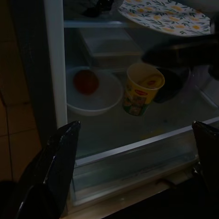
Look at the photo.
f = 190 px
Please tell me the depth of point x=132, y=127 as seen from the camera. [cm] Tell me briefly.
From where the picture was taken, point x=132, y=127 is about 46 centimeters away.
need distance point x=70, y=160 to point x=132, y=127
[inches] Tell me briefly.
The 3D distance between point x=70, y=160 and point x=132, y=127 comes to 15 inches.
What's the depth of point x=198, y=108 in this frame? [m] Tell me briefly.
In camera coordinates, point x=198, y=108 has a depth of 0.55 meters.
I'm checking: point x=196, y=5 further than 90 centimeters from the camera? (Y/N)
N.
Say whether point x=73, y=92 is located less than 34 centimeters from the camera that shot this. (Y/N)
N.
